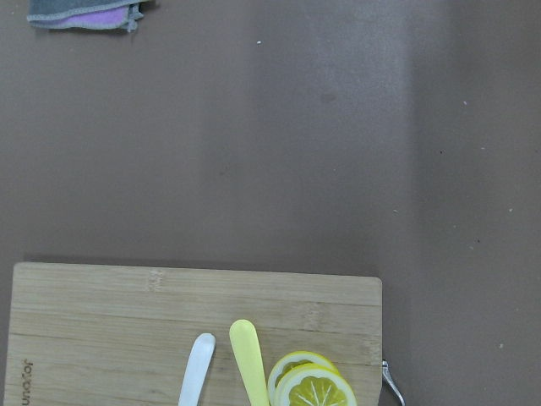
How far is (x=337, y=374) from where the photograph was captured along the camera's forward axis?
289 millimetres

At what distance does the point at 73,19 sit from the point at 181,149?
171 millimetres

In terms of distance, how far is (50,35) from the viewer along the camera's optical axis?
39.3 centimetres

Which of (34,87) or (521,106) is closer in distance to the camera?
(521,106)

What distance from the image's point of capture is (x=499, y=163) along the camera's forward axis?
12.07 inches

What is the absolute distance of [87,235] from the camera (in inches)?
14.45

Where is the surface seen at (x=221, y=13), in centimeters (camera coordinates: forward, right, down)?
(36.1, -4.6, -17.3)

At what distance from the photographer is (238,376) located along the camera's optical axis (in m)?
0.312

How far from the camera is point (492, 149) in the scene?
1.012ft

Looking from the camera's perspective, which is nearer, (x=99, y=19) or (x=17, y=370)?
(x=17, y=370)

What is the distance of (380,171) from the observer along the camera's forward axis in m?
0.323

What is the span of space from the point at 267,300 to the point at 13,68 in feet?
1.143

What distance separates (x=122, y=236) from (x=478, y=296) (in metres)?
0.305

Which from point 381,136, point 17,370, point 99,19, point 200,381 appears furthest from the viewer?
point 99,19

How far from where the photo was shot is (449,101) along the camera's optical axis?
317 millimetres

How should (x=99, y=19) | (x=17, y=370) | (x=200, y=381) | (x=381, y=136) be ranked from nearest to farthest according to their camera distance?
1. (x=200, y=381)
2. (x=381, y=136)
3. (x=17, y=370)
4. (x=99, y=19)

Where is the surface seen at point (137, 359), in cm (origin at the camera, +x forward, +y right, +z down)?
(32.9, -11.3, 13.3)

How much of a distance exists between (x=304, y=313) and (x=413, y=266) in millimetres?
95

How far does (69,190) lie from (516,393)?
0.416 meters

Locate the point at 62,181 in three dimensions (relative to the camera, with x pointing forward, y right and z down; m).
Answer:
(0.377, -0.202, -0.020)

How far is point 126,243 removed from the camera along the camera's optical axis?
0.359 metres

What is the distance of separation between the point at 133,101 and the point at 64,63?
0.287 feet
